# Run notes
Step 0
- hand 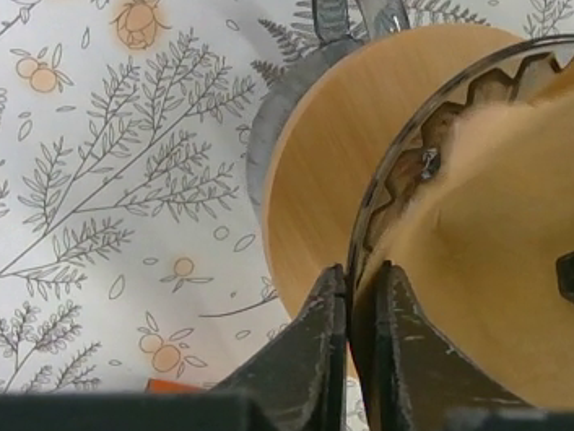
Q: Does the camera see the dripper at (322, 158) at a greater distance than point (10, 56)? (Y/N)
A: N
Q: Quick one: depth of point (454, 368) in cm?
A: 8.6
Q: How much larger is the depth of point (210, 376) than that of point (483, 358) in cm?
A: 13.9
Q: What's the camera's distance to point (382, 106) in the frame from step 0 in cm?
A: 18.1
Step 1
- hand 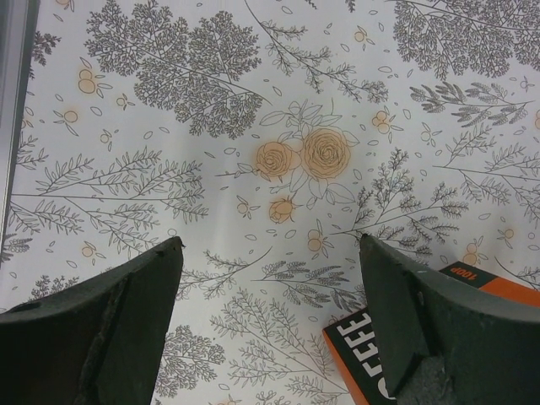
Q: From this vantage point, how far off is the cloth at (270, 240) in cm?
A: 25.7
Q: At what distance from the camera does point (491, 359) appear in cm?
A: 6.0
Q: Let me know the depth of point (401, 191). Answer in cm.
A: 26.8
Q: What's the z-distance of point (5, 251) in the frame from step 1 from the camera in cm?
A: 23.2
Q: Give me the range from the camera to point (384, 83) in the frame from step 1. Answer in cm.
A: 25.8
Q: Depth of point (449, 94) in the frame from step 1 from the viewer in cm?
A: 26.6
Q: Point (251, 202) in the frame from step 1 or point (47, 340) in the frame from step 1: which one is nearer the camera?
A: point (47, 340) in the frame from step 1
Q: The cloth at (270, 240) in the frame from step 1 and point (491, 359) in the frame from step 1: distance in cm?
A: 20.1
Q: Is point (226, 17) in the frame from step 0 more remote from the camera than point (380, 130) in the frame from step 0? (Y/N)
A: Y
